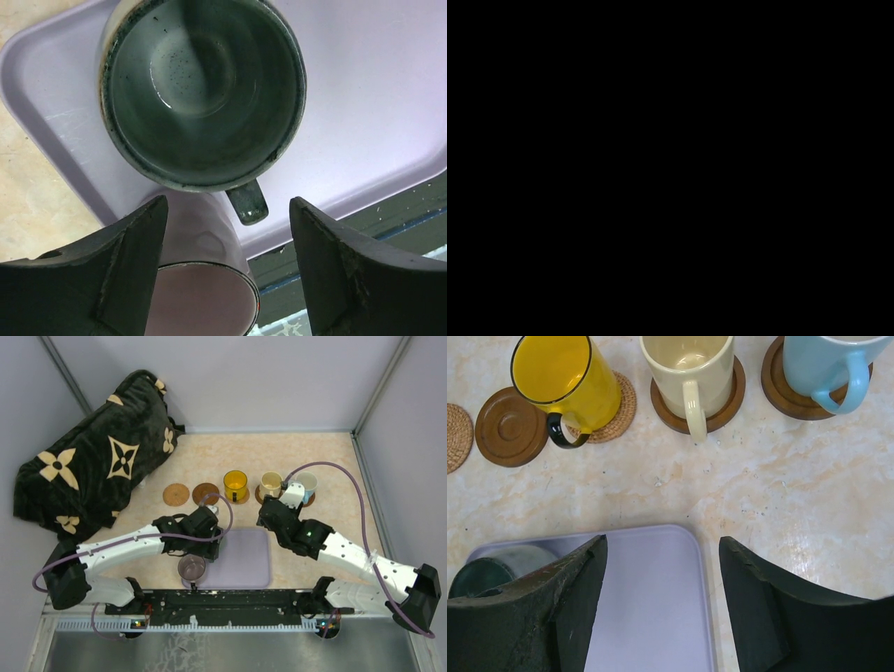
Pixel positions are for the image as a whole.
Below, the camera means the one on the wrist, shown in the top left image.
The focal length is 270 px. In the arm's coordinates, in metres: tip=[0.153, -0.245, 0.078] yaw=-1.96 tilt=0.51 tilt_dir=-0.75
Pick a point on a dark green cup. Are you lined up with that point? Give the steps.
Dark green cup: at (203, 92)
Going straight down, the gripper lands at: (228, 203)
Offset right in the picture ≈ -0.006 m
Offset up in the picture ≈ 0.052 m
Picture right, in the arm's axes = (cos(yaw), sin(yaw)) = (cos(-1.96), sin(-1.96)) = (-0.379, -0.925)
Picture up, in the arm's axes = (-sin(yaw), cos(yaw)) = (0.925, -0.379)
Move = offset right * picture right + offset up * picture up = -0.006 * (-0.379, -0.925) + 0.052 * (0.925, -0.379) = (0.050, -0.014) m
Goal = tip + move = (0.153, -0.245) + (0.050, -0.014) = (0.203, -0.259) m
Distance to move = sqrt(0.050^2 + (-0.014)^2) = 0.052 m
Lined up (within 0.02 m)? 0.052 >= 0.02, so no
